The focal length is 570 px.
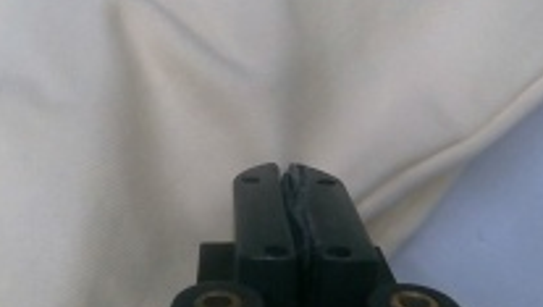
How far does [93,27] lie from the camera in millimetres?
128

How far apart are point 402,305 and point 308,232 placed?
0.017m

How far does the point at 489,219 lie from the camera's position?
0.137 meters

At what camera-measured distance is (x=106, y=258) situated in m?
0.104

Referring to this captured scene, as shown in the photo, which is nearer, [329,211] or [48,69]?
[329,211]

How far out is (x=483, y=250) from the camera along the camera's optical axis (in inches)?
5.24

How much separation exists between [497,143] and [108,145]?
0.310 ft

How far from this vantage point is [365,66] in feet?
0.398

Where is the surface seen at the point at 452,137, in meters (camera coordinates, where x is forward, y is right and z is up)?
(0.111, 0.034, 0.003)

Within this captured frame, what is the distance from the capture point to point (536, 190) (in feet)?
0.459

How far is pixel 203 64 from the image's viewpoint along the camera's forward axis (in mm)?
124

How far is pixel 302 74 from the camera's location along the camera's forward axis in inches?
4.80

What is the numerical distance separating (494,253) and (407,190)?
0.126 feet

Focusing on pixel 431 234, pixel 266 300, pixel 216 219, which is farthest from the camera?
pixel 431 234

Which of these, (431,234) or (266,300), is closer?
(266,300)

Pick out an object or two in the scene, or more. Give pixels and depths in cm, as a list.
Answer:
- fabric (77, 80): 12.2 cm

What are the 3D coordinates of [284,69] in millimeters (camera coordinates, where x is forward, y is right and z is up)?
(123, 3, 18)

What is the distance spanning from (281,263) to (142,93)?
6.2 centimetres
